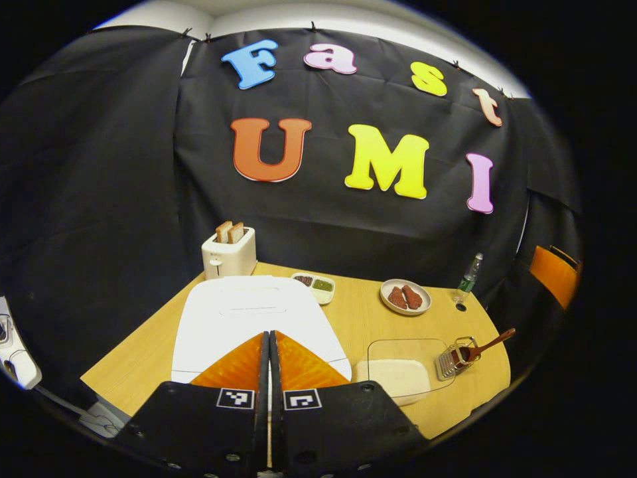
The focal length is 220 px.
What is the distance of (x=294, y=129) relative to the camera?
0.691 metres

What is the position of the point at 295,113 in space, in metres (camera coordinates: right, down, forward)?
(-0.059, -0.540, 0.670)

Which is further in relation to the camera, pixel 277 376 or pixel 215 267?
pixel 215 267

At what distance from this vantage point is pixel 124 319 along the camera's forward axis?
1.722 ft

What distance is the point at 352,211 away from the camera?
801mm

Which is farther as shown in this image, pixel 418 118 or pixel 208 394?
pixel 418 118

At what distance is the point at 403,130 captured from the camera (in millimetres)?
692

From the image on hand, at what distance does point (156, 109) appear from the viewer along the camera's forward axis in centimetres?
48.4

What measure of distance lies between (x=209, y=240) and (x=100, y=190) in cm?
45.6

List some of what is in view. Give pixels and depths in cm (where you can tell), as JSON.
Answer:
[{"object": "two-part sauce dish", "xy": [314, 285]}, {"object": "white toaster", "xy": [229, 251], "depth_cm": 51.7}, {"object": "wooden table", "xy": [137, 362], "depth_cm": 23.7}, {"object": "wire chopstick holder", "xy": [452, 358]}, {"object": "white rice cooker", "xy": [251, 309]}, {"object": "wooden spoon", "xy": [491, 343]}]

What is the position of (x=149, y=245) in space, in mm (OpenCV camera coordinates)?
(-652, 26, 635)

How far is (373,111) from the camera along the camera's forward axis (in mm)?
671

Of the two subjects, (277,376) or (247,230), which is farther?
(247,230)

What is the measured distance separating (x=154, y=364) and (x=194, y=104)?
1.020m

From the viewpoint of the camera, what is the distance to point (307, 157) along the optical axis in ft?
2.393

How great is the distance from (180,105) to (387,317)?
1.189 metres

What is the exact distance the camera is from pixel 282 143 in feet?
2.321

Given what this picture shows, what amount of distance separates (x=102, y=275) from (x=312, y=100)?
1.085 metres
